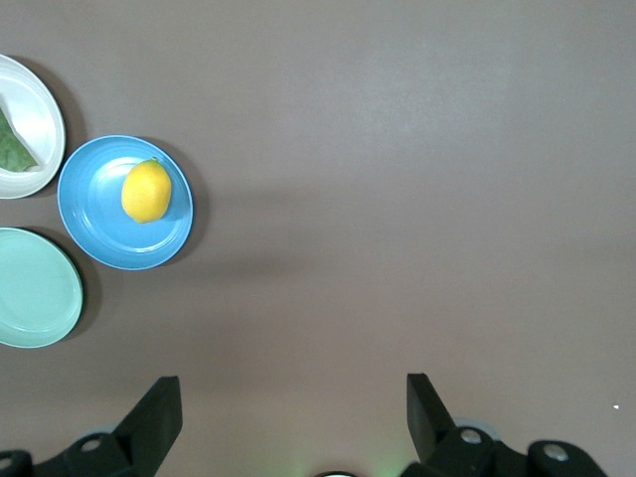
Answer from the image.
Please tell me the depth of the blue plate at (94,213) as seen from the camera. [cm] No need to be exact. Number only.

58

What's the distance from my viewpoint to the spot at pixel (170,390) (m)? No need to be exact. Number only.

0.14

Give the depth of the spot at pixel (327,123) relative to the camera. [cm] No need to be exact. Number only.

55

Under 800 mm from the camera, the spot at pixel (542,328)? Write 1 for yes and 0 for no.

1

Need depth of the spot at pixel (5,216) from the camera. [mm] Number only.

595

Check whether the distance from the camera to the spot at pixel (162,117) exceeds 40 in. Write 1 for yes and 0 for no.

0

